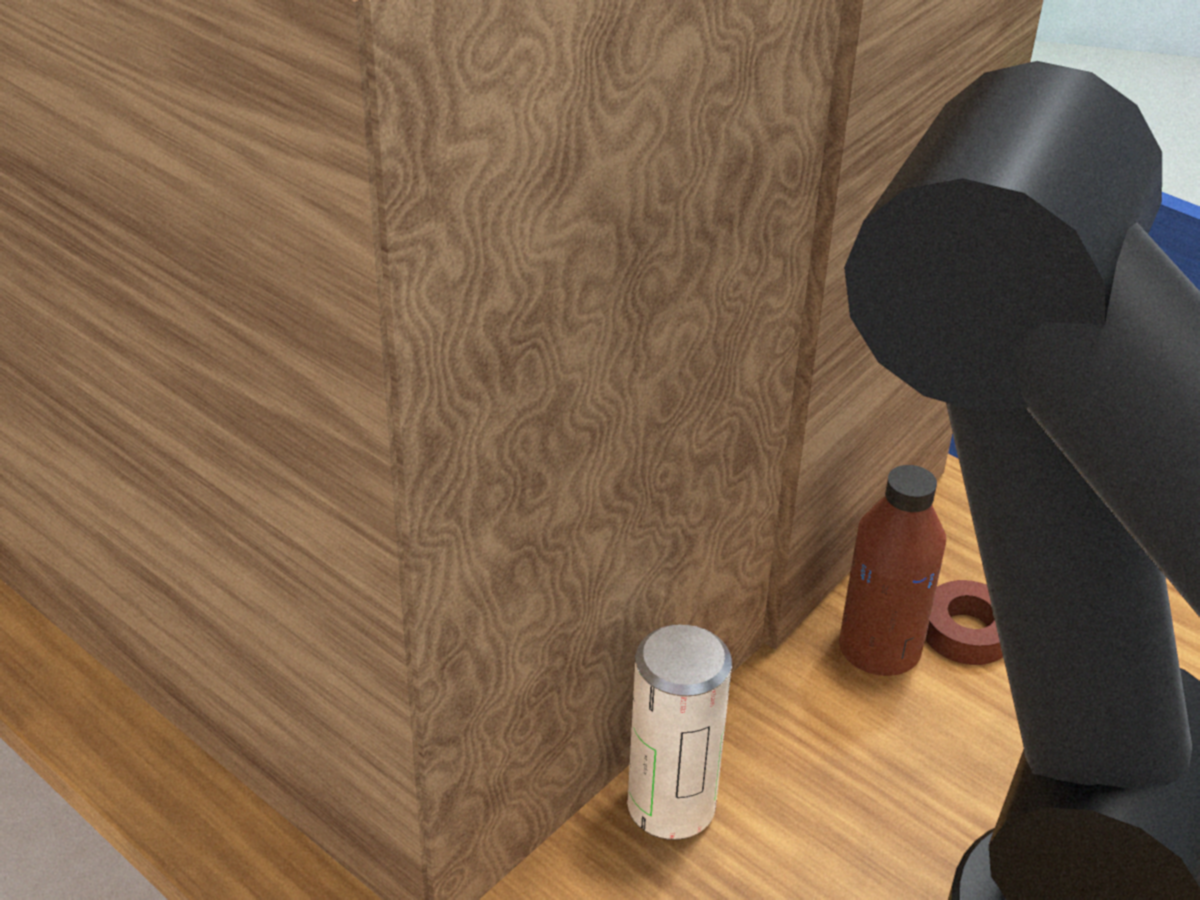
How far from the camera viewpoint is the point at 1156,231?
4.405ft

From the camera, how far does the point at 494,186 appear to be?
63.4 cm

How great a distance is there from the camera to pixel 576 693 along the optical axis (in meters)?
0.886

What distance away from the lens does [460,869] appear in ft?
2.861

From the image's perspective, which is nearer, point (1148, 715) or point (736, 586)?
point (1148, 715)

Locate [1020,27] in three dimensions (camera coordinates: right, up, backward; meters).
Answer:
(0.253, 0.254, -0.955)

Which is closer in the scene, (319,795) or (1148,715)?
(1148,715)

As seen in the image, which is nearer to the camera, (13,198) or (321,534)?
(321,534)

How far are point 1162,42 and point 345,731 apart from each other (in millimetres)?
3013

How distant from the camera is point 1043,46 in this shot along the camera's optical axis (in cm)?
337.3

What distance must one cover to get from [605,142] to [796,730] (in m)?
0.469

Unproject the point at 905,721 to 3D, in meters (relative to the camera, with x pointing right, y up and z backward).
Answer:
(0.196, -0.174, -1.017)

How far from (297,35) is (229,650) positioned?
41.8cm

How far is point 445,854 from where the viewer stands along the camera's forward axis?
851mm

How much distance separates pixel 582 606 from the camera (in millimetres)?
846

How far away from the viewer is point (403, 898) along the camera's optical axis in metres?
0.882

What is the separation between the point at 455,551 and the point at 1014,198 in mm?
297
